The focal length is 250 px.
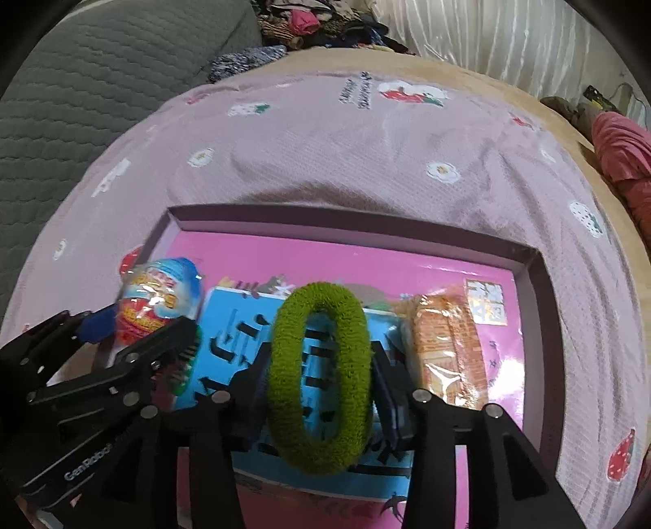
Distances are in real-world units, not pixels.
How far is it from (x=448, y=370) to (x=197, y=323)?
6.23 inches

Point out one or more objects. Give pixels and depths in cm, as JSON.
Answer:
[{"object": "wrapped snack packet", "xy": [446, 350], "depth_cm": 11.0}]

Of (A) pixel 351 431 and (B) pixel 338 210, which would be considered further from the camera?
(B) pixel 338 210

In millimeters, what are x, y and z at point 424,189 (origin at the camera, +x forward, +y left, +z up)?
(195, -89, 83)

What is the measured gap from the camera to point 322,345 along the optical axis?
144 mm

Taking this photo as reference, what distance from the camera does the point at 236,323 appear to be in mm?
156

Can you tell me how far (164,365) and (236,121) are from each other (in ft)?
1.119

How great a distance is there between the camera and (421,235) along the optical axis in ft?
0.521

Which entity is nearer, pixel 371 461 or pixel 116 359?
pixel 116 359

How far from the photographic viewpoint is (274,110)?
11.85 inches

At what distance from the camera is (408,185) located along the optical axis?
198 millimetres

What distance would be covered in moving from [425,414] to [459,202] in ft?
0.605

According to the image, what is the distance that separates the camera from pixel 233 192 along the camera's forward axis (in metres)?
0.213

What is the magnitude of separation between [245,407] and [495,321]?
0.159 m

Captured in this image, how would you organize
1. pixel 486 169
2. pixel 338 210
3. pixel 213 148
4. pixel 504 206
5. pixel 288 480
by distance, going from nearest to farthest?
pixel 288 480 < pixel 338 210 < pixel 504 206 < pixel 486 169 < pixel 213 148

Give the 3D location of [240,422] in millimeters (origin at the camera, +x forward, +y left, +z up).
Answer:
(68, 26, -44)

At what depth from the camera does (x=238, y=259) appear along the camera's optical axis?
18.0 cm

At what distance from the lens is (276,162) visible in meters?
0.223
